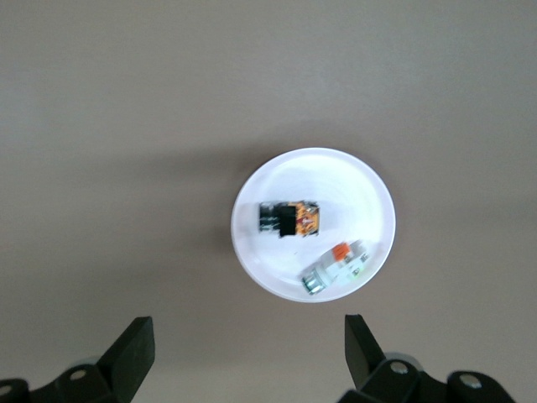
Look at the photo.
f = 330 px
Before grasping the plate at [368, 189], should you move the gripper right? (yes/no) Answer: yes
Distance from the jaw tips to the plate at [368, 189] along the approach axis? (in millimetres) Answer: Still 212 mm.
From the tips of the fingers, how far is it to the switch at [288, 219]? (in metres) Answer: Roughly 0.200 m.
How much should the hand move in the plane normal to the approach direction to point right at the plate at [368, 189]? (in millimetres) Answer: Go 125 mm right and 51 mm up.
